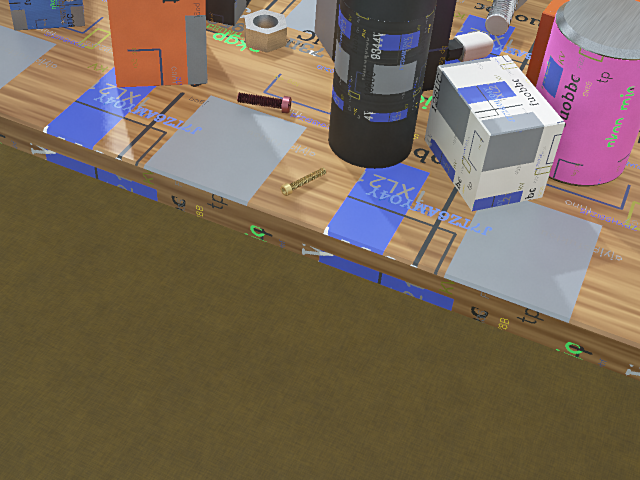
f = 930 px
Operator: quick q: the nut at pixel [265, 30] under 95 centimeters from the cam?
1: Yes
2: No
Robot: 1
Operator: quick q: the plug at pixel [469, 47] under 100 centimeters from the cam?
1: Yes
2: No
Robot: 1
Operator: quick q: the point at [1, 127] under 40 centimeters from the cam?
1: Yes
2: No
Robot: 2
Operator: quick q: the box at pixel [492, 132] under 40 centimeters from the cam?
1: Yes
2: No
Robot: 2
